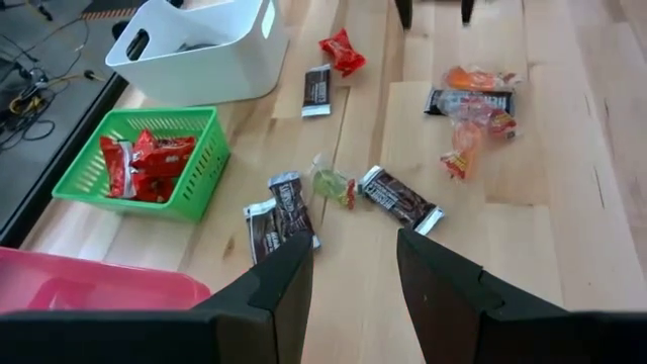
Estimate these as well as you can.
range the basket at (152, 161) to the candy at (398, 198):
22.8 cm
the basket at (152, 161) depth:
30.4 cm
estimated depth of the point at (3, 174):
204.4 cm
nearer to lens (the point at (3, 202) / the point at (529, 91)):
the point at (529, 91)
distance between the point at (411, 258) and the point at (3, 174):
283.8 cm
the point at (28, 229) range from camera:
38.3 cm
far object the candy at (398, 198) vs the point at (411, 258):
the candy at (398, 198)
